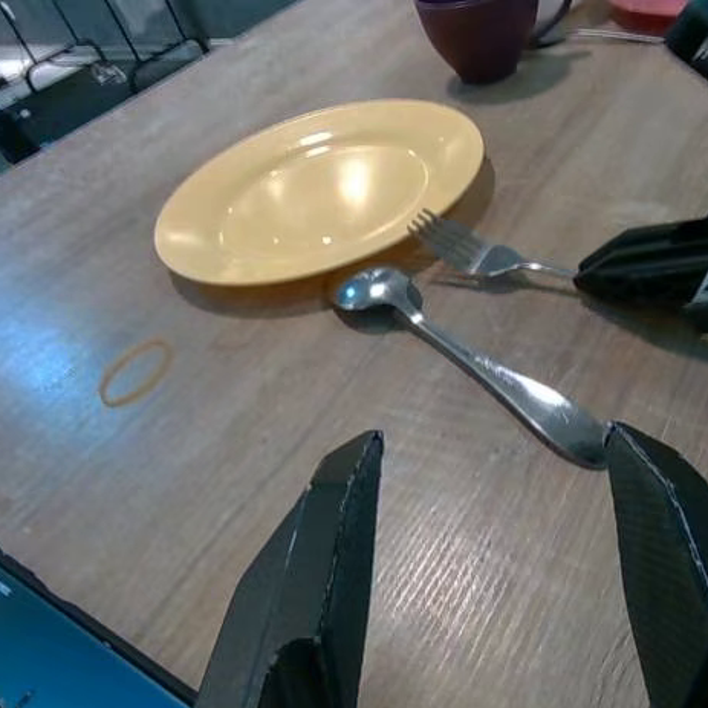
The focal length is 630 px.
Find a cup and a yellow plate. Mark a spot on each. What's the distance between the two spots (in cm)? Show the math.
Cup: pixel (480, 37), depth ~ 45.3 cm
Yellow plate: pixel (233, 213), depth ~ 40.4 cm
Offset across the image ~ 21.6 cm
Depth offset = 45.3 - 40.4 = 4.9 cm
Straight-line distance = sqrt(offset across the image**2 + depth offset**2) = sqrt(21.6**2 + 4.9**2) = 22.1 cm
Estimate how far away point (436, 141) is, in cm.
40.5
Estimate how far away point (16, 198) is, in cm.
52.6
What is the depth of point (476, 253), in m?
0.318
